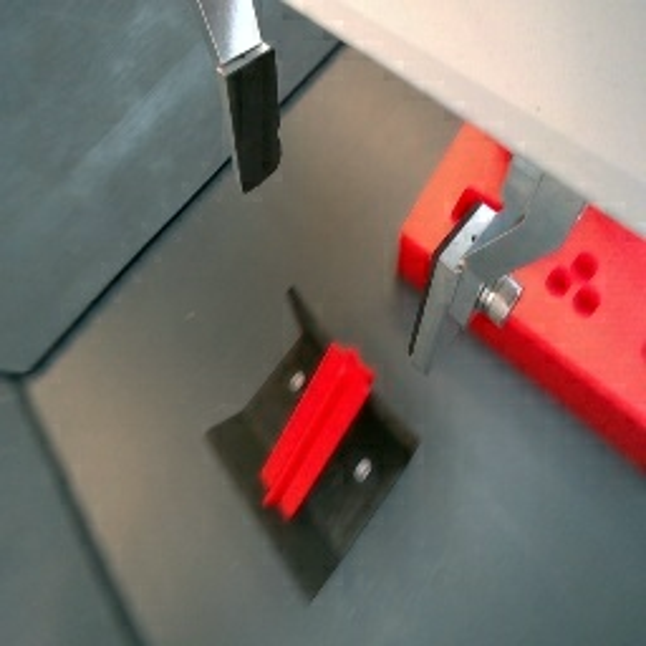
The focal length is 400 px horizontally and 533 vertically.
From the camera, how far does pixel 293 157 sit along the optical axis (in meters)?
0.407

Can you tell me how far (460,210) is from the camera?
12.60 inches

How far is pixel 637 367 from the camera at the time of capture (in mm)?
260

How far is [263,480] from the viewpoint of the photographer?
300 millimetres

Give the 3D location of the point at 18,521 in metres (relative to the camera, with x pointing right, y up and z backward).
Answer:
(-0.236, -0.118, -0.310)

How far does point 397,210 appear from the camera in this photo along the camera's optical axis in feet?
1.227

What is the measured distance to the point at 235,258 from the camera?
0.383m

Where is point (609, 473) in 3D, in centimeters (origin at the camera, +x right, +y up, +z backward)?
(21.8, -8.4, -29.0)

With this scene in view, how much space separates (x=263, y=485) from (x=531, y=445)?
207mm

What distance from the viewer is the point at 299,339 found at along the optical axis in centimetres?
34.4

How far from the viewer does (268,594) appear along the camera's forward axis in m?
0.299

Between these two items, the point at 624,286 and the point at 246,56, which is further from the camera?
the point at 624,286

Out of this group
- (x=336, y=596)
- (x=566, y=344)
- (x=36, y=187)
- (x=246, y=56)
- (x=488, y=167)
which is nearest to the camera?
(x=246, y=56)

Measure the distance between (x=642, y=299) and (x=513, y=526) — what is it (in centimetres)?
15.1

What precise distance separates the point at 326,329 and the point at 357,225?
0.083m

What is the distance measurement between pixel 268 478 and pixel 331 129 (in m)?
0.270

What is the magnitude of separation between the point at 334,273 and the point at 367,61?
19.6 cm

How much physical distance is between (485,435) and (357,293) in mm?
138

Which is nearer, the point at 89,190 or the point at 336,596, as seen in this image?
the point at 336,596

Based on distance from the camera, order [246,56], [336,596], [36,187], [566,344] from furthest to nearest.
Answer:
1. [36,187]
2. [336,596]
3. [566,344]
4. [246,56]

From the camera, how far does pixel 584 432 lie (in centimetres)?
30.0

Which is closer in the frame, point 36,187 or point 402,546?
point 402,546

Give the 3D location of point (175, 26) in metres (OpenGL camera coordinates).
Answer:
(-0.135, 0.214, -0.375)
